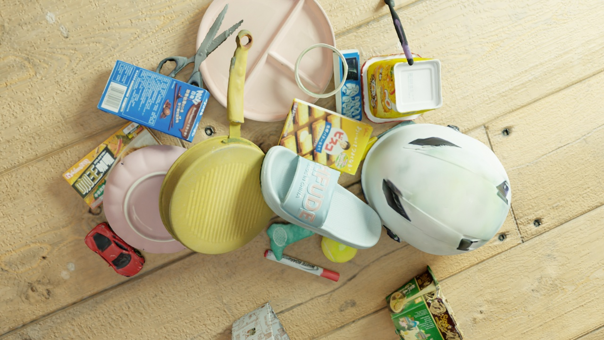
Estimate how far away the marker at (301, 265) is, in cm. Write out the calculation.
Edges: (264, 252), (339, 277)
Actual size across the view ≈ 14.4 cm
Size in pixels = √((339 - 264)² + (277 - 252)²) = 79 px
Focal length ≈ 430 px
Distance from the camera = focal length × actual size / size in pixels = 430 × 14.4 / 79 = 78.4 cm
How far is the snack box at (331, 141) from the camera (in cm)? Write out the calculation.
Edges: (285, 122), (364, 151)
Actual size across the view ≈ 14.1 cm
Size in pixels = √((364 - 285)² + (151 - 122)²) = 84 px
Distance from the camera = focal length × actual size / size in pixels = 430 × 14.1 / 84 = 72.2 cm
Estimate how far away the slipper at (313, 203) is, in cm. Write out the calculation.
Edges: (260, 173), (381, 227)
Actual size across the view ≈ 21.3 cm
Size in pixels = √((381 - 260)² + (227 - 173)²) = 133 px
Distance from the camera = focal length × actual size / size in pixels = 430 × 21.3 / 133 = 68.9 cm
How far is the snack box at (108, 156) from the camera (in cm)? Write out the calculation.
Edges: (77, 193), (148, 130)
Actual size across the view ≈ 15.6 cm
Size in pixels = √((148 - 77)² + (193 - 130)²) = 95 px
Distance from the camera = focal length × actual size / size in pixels = 430 × 15.6 / 95 = 70.6 cm
